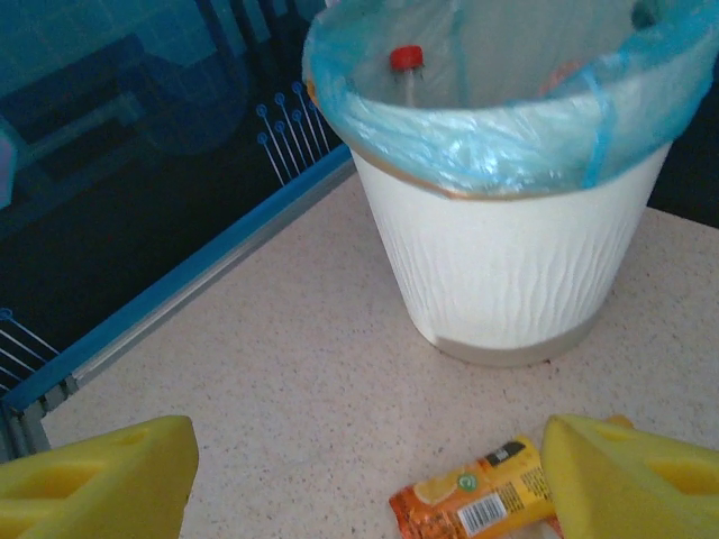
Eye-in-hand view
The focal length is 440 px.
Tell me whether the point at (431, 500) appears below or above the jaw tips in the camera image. Below
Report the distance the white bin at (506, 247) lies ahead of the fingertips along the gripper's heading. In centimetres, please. 21.2 cm
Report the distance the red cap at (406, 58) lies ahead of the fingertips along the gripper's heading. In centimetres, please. 37.5 cm
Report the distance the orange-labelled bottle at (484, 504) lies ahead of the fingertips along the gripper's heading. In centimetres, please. 14.7 cm
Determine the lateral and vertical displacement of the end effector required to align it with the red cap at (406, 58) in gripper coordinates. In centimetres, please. Right 3.8 cm, up 7.2 cm
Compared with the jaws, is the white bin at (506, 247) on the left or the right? Right
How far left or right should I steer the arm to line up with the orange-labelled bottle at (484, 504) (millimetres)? Right 90 mm
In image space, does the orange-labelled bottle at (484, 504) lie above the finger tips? No
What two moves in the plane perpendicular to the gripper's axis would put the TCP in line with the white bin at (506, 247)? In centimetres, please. Right 9.7 cm, down 4.5 cm
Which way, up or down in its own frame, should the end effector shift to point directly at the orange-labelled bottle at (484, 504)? Down
